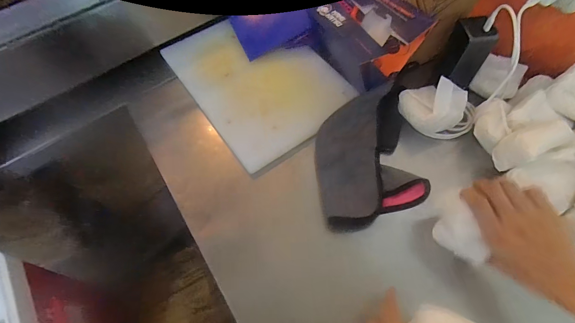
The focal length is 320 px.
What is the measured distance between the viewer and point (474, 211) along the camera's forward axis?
36.8cm

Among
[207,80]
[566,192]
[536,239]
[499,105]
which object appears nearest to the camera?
[536,239]

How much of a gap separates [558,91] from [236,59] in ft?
1.754

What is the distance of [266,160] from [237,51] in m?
0.246

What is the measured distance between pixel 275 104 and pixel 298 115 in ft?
0.157

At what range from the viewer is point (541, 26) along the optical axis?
556mm

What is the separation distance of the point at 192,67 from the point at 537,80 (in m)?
0.605

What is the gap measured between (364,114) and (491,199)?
231 mm

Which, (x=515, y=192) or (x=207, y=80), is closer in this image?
(x=515, y=192)

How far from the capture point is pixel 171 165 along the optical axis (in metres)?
0.522

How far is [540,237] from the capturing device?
0.342m

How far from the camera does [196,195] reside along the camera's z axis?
0.504 metres

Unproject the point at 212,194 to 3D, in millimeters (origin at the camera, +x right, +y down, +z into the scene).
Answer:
(-120, 53, 510)

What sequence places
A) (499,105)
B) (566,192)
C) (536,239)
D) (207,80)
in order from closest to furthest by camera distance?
(536,239) → (566,192) → (499,105) → (207,80)

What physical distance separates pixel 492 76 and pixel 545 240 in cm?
32.0

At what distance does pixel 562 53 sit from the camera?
1.793 ft

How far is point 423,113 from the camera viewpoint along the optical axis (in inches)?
20.04

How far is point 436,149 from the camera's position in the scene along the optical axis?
563mm

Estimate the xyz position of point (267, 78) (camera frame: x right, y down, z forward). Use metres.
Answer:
(-0.038, -0.159, 0.610)

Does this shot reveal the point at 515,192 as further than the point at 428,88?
No

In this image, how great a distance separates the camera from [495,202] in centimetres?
35.9

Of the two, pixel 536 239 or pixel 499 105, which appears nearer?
pixel 536 239

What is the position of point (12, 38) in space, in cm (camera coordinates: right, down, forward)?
(-54.5, -24.3, 63.0)
